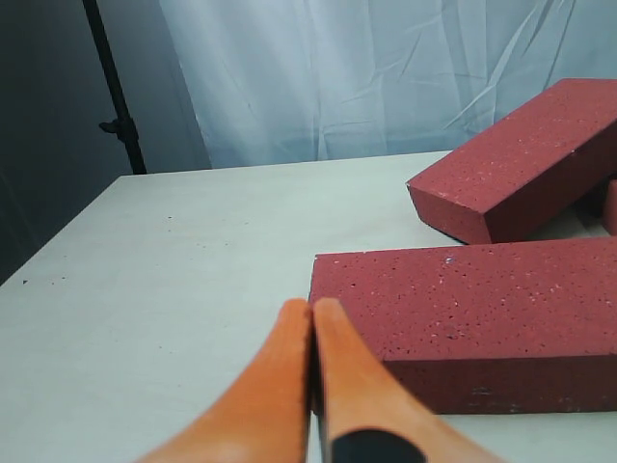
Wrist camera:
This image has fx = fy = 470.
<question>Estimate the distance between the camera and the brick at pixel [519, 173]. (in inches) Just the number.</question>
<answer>17.0</answer>
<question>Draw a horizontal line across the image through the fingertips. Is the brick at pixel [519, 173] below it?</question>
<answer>no</answer>
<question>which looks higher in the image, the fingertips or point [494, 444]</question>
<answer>the fingertips</answer>
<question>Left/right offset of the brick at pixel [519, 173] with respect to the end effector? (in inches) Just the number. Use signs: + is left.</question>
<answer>-7.5</answer>
